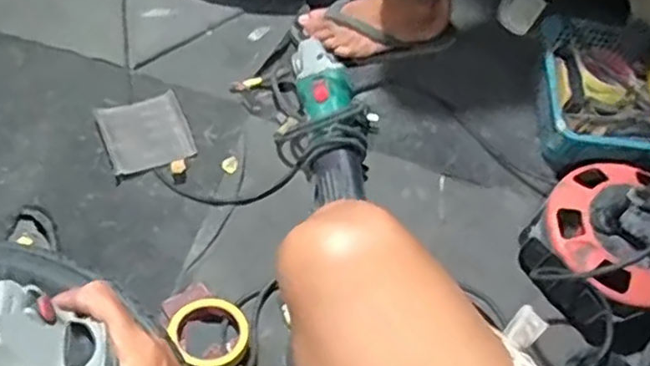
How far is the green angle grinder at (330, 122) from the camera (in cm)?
93.1
